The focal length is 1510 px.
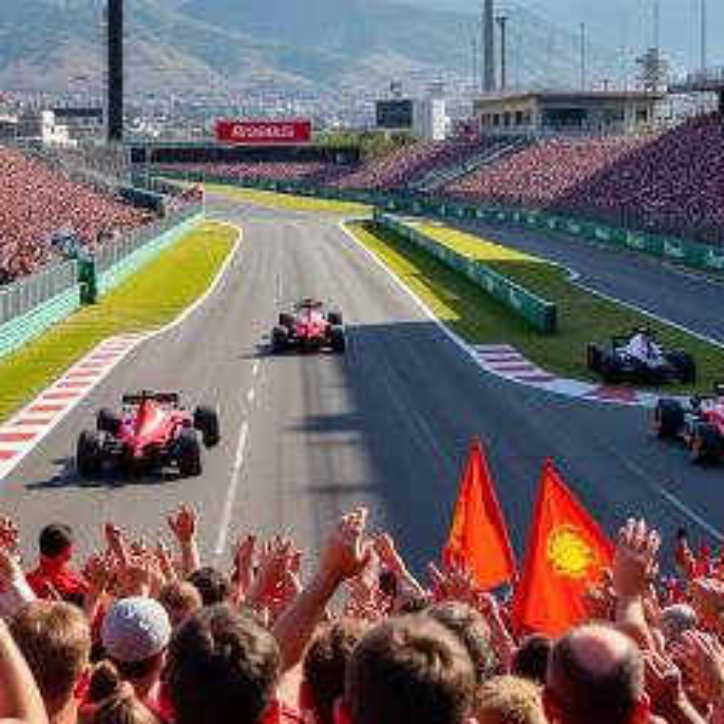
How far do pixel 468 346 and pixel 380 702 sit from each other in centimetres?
3169

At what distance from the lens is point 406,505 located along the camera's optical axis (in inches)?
767

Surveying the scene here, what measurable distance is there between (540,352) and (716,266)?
19385mm

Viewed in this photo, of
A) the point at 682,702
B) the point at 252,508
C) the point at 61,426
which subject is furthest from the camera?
the point at 61,426

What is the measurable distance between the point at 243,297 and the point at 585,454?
2349 cm

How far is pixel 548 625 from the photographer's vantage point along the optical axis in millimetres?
9485

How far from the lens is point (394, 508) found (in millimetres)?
19308

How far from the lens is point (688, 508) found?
19.4 m

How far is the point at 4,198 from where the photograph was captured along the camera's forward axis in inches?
2019

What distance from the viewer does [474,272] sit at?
157 feet

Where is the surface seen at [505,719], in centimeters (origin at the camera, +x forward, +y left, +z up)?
(430, -39, -99)

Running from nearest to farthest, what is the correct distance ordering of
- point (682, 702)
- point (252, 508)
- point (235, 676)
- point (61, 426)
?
point (235, 676)
point (682, 702)
point (252, 508)
point (61, 426)

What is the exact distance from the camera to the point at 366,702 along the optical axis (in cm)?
288

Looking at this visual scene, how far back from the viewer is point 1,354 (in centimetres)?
3197

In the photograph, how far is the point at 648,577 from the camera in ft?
21.8

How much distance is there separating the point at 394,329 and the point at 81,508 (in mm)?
19252

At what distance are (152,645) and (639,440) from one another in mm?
19417

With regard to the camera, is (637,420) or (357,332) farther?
(357,332)

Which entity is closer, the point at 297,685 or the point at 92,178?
the point at 297,685

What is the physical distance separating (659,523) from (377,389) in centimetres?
1064

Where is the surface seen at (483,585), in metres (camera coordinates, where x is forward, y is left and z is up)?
(10.90, -0.84, -1.57)

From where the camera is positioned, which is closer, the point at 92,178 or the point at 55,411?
the point at 55,411

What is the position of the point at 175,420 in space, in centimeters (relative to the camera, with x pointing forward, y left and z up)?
(2141, 266, -83)
